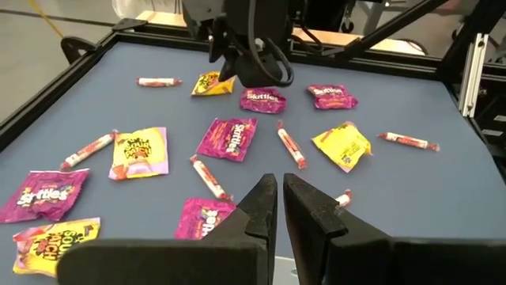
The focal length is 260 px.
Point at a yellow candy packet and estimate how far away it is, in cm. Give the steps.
Position in the image: (341, 142)
Edge pixels: (329, 156), (359, 133)
Span in the image = √((359 - 329)² + (156 - 133)²) = 38 px
Real span ≈ 5.7 cm
Distance = focal length × real span / span in the image = 260 × 5.7 / 38 = 39.0 cm
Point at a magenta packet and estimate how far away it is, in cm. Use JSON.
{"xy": [44, 197], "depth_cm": 30.8}
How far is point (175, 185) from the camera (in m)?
0.338
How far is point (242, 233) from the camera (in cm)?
6.0
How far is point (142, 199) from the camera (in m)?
0.322
